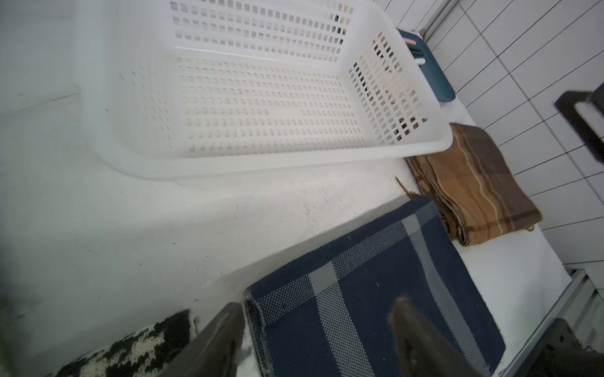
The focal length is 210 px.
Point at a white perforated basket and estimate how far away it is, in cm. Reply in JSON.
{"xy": [261, 163], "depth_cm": 15.1}
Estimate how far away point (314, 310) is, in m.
0.206
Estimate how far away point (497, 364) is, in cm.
28.2
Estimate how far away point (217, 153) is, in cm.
24.7
